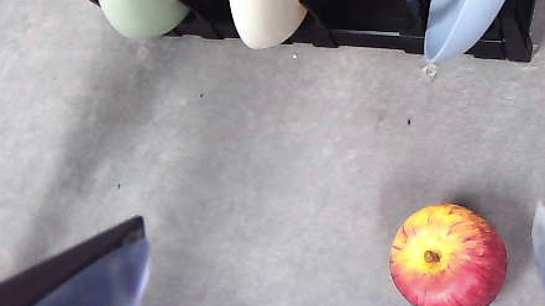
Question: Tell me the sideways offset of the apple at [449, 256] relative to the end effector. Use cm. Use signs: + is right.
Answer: 6.2

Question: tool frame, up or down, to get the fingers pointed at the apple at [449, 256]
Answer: down

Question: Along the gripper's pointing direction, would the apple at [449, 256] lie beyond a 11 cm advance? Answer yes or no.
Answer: yes

